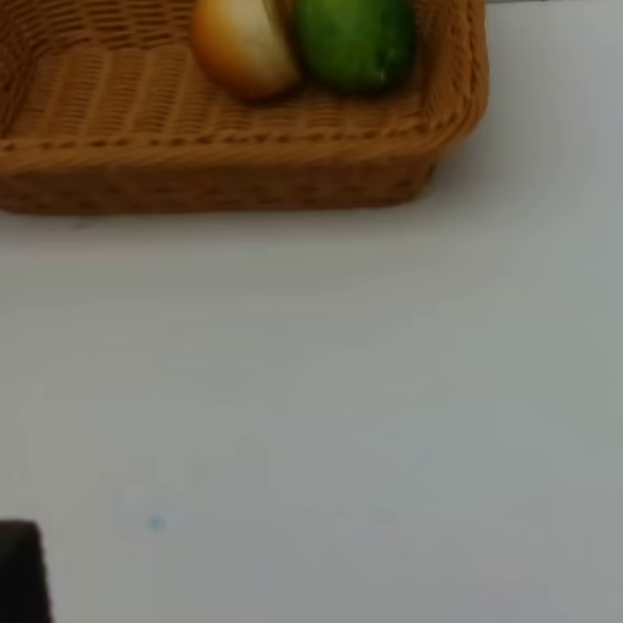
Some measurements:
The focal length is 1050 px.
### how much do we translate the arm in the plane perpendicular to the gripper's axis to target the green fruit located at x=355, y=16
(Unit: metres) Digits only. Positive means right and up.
(-0.014, +0.001)

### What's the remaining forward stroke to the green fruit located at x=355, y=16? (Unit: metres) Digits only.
0.436

